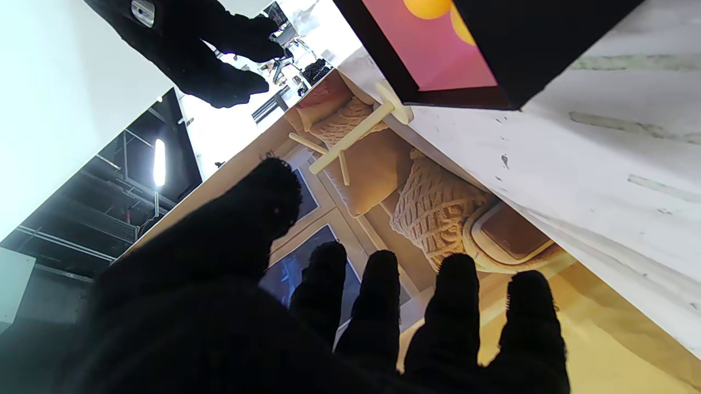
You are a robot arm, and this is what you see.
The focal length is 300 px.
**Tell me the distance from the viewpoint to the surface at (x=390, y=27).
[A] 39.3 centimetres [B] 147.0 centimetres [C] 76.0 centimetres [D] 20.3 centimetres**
D

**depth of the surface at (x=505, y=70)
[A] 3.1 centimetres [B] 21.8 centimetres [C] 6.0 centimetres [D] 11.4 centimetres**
D

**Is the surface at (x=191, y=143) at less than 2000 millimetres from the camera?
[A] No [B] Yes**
A

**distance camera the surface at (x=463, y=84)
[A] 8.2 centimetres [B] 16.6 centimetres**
B

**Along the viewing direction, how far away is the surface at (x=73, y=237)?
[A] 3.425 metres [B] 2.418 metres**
B

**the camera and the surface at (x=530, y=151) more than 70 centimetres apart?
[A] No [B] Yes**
A

